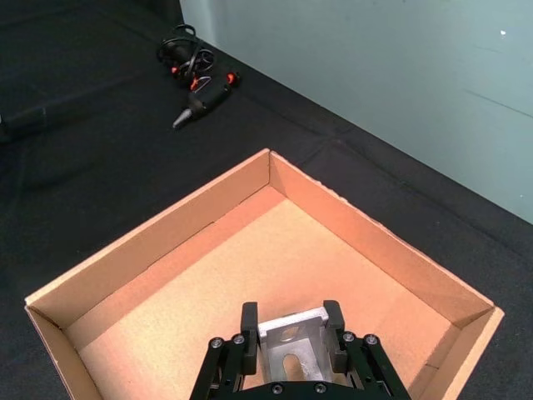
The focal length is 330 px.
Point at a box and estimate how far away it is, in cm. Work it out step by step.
Location: (127, 322)
Edges: (62, 275), (453, 275)
Apparent span = 453 - 62 = 391 px
Actual span: about 24.6 cm
Depth = focal length * actual span / apparent span = 330 * 24.6 / 391 = 20.8 cm
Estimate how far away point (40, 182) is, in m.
0.309
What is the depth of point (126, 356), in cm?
20.8
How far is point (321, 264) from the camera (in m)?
0.253
